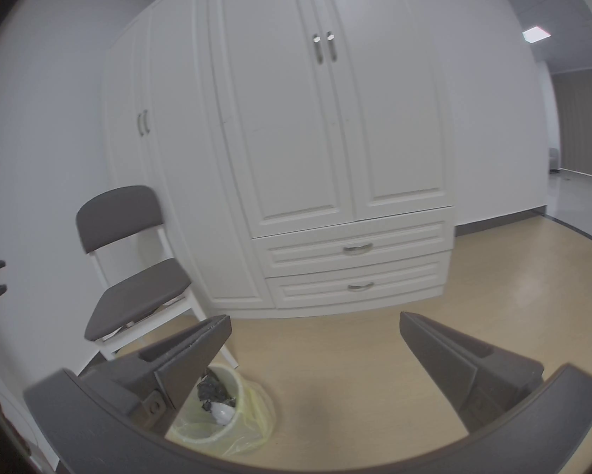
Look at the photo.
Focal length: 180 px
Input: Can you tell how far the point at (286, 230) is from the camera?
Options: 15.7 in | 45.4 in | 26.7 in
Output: 26.7 in
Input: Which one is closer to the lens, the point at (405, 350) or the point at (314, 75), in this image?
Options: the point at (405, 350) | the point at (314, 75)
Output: the point at (314, 75)
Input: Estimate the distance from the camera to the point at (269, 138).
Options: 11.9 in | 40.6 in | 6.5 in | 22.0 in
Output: 22.0 in
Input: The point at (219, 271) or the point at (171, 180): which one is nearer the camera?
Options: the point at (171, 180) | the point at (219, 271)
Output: the point at (171, 180)
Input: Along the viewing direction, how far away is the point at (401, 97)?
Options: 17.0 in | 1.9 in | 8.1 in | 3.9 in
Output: 17.0 in
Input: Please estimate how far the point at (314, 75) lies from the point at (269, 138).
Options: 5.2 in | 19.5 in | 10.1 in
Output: 10.1 in
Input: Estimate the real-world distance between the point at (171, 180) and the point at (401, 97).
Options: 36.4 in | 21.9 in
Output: 36.4 in
